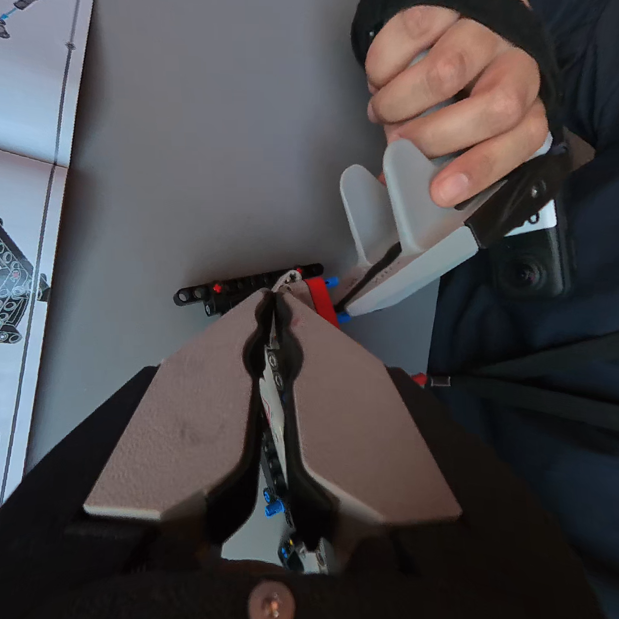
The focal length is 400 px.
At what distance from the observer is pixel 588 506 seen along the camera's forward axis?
0.254m

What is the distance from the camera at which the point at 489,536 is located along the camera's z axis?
0.204 ft

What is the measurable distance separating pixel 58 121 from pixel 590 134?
43.9cm

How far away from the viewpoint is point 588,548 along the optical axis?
0.820 feet

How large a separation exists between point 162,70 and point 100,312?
0.131m

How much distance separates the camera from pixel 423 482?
70 mm

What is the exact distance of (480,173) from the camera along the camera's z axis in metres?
0.183

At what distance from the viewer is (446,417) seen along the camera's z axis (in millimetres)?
84

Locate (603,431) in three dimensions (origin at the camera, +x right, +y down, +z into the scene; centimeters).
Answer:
(18.6, 8.0, 26.9)

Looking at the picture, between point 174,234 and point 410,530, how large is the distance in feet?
0.593

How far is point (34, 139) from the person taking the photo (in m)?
0.168

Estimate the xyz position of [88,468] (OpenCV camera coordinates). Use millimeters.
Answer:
(-40, 29, 67)

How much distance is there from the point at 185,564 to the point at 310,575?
18 mm

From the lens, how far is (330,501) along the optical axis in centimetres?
6.7

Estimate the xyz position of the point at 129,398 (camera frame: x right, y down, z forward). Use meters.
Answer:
(-0.040, 0.020, 0.083)

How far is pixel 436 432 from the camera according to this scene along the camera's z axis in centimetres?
8.0
